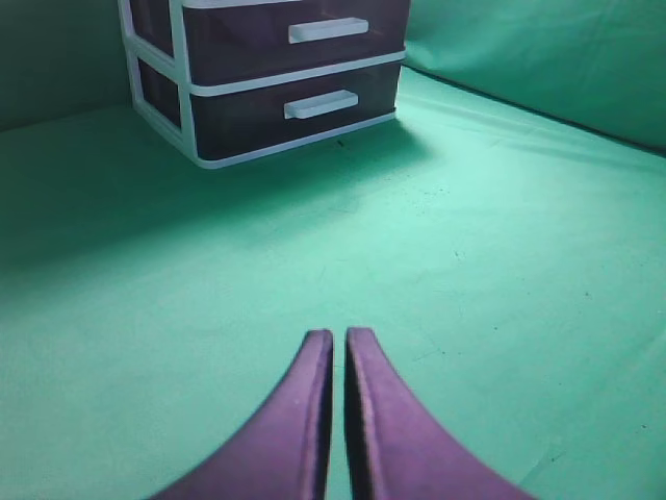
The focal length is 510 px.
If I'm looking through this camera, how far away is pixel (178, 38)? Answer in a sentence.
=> The distance between the lens and pixel (178, 38) is 55.6 centimetres.
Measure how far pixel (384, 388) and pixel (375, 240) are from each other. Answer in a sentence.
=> As the crow flies, pixel (384, 388) to pixel (375, 240) is 44.4 centimetres.
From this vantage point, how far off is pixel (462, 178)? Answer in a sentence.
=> The camera sees pixel (462, 178) at a depth of 65.6 centimetres.
